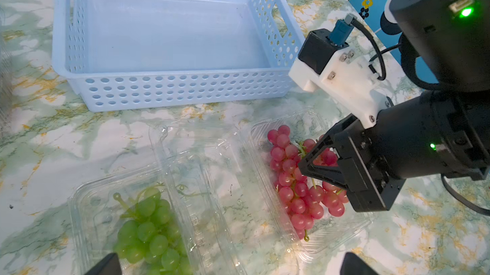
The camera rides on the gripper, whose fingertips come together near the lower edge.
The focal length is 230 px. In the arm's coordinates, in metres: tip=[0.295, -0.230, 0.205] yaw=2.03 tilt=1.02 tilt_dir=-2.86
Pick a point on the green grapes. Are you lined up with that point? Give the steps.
Green grapes: pixel (158, 237)
Spot straight below the gripper: (181, 270)
Offset right in the picture ≈ -0.027 m
Offset up in the picture ≈ 0.029 m
Picture right, in the arm's axes = (cos(yaw), sin(yaw)) = (cos(2.03), sin(2.03)) = (-0.443, 0.896)
Picture up, in the arm's axes = (-sin(yaw), cos(yaw)) = (-0.896, -0.443)
Move = offset right × picture right + offset up × picture up = -0.027 × (-0.443, 0.896) + 0.029 × (-0.896, -0.443) = (-0.014, -0.037) m
Goal = tip + move = (0.295, -0.230) + (-0.014, -0.037) = (0.281, -0.267) m
Length of the move = √((-0.014)² + (-0.037)²) = 0.040 m
Lined up (within 0.02 m)? 0.040 ≥ 0.02, so no
